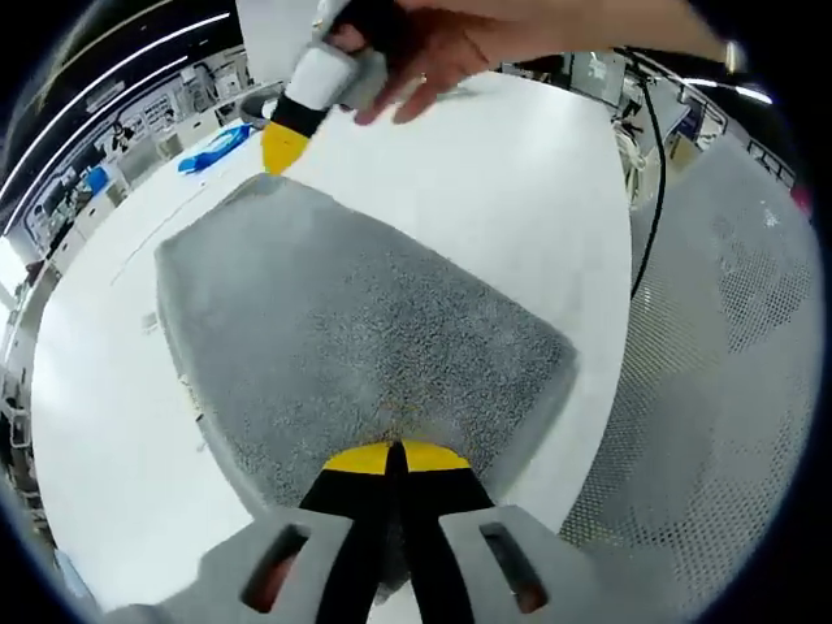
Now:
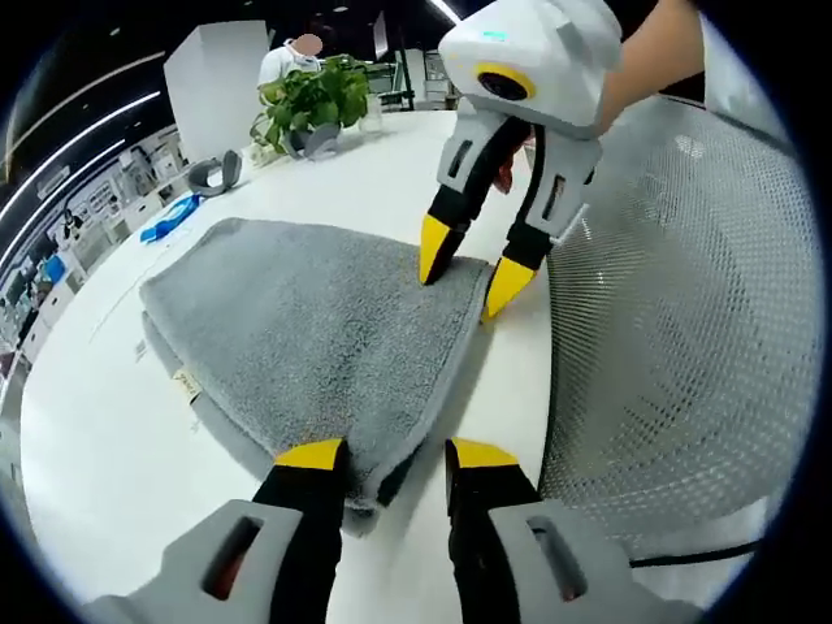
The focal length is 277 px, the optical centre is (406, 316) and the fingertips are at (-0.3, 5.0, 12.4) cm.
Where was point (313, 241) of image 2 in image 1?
[354, 232]
